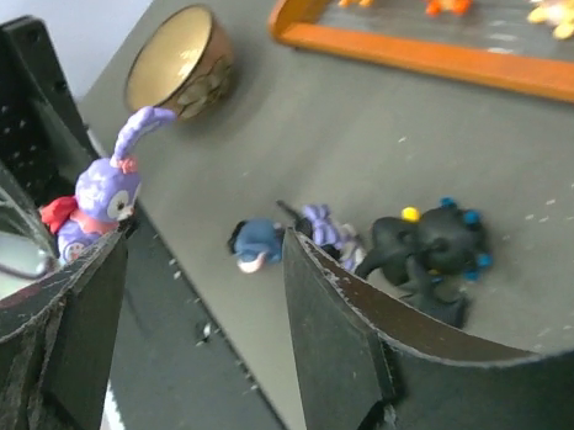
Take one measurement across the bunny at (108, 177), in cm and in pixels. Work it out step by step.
True size ≈ 2.8 cm
Opposite edges: (93, 162), (135, 202)
Apparent size = √((135 - 93)² + (202 - 162)²) = 58 px
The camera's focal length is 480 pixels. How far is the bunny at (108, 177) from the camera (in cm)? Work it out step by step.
Depth = focal length × true size / apparent size = 480 × 2.8 / 58 = 23.2 cm
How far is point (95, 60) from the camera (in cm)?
80.6
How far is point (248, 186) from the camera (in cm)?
42.2
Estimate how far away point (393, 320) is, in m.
0.08
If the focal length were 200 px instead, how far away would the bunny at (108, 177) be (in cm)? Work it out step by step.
Depth = focal length × true size / apparent size = 200 × 2.8 / 58 = 9.7 cm
